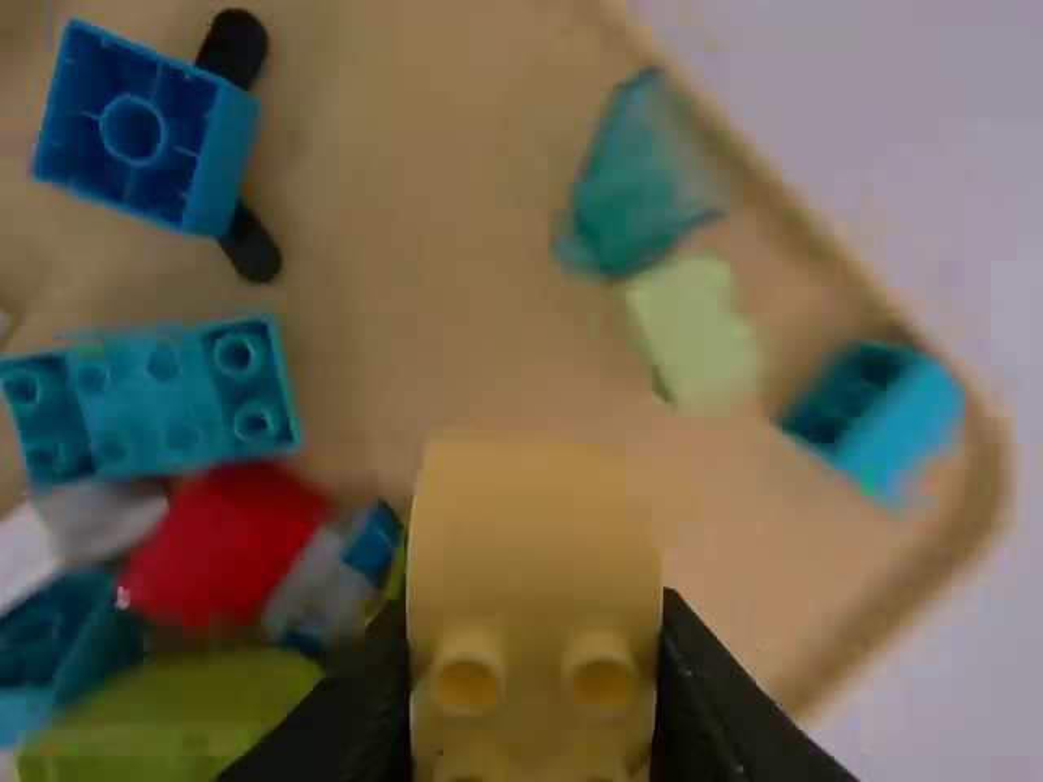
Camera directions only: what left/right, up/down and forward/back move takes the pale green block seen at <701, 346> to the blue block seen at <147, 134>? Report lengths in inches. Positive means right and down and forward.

-4.5, -1.7, -0.2

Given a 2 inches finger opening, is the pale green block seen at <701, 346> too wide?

no

